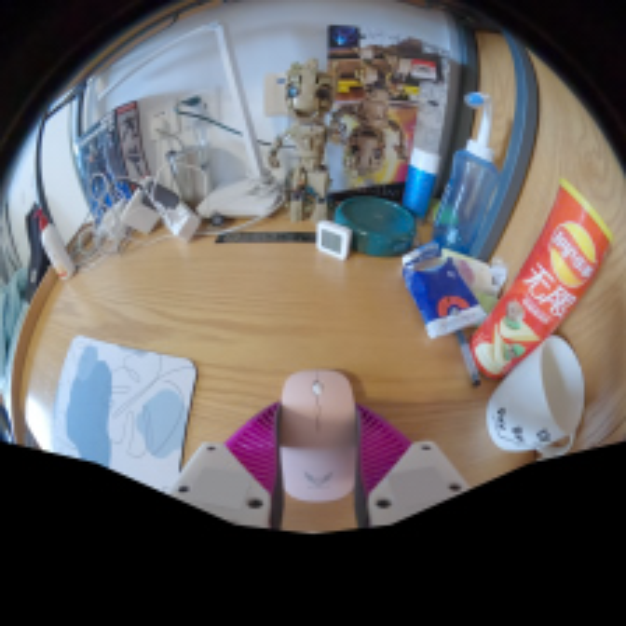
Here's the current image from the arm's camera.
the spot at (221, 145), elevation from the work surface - 11.1 cm.
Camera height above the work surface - 21.2 cm.
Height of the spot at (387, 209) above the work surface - 3.3 cm.
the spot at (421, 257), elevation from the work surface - 2.4 cm.
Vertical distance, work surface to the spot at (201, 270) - 0.0 cm.
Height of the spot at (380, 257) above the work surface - 0.0 cm.
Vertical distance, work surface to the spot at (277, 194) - 2.6 cm.
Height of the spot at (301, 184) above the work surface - 6.1 cm.
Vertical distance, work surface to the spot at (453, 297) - 2.5 cm.
